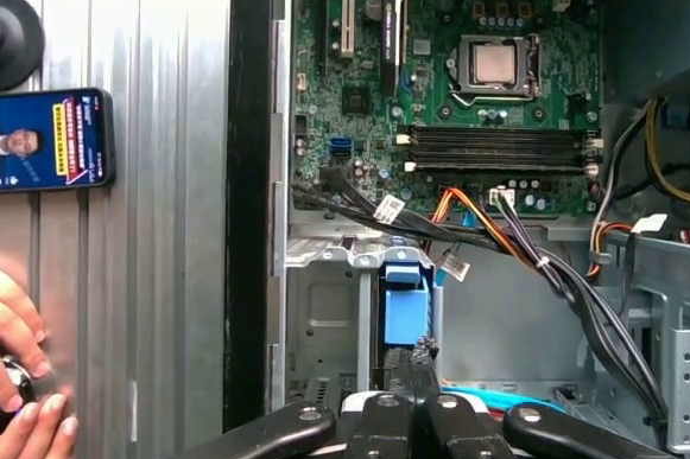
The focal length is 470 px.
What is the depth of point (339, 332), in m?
0.383
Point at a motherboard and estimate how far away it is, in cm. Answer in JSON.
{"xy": [447, 71], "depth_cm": 37.4}
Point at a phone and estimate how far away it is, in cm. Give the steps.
Pixel: (56, 132)
Opposite edges: (52, 90), (58, 189)
Span in pixels = sqrt((58 - 52)^2 + (189 - 90)^2) = 99 px
Physical span: about 7.9 cm
Depth = focal length * physical span / span in pixels = 470 * 7.9 / 99 = 37.5 cm
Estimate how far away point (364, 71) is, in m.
0.372
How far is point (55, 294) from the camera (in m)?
0.380
